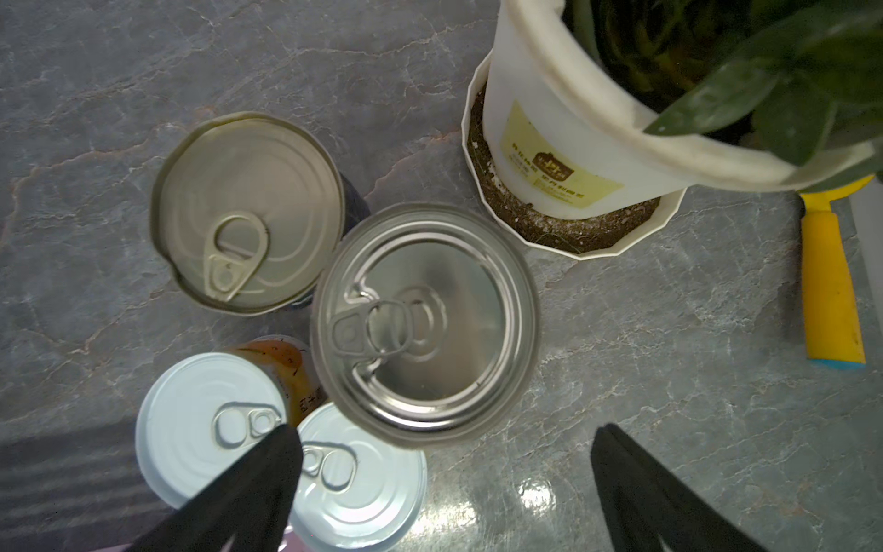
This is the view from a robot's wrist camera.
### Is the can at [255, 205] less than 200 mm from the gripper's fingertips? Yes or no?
yes

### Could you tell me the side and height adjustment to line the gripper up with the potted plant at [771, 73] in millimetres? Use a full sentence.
The horizontal and vertical correction to target the potted plant at [771, 73] is 78 mm right and 94 mm up.

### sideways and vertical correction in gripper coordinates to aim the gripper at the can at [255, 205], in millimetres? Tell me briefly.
Move 73 mm left and 55 mm up.

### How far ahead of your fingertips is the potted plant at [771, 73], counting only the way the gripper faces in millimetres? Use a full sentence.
The remaining forward travel before the fingers are even with the potted plant at [771, 73] is 24 mm.

